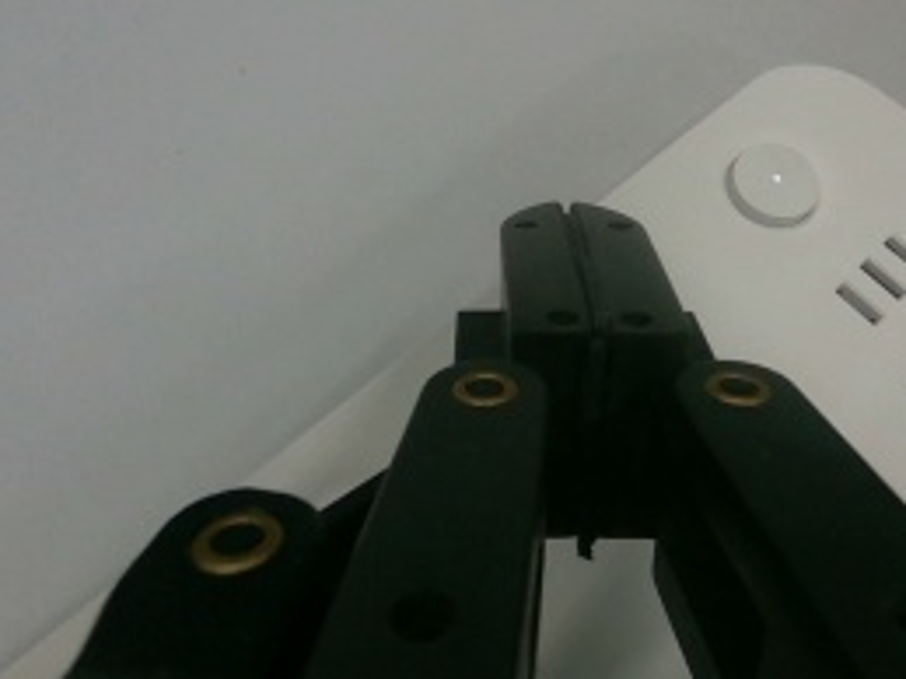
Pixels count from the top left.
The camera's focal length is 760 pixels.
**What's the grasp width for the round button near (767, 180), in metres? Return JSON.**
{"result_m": 0.015}

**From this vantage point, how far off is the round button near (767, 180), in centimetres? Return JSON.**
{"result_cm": 12.2}

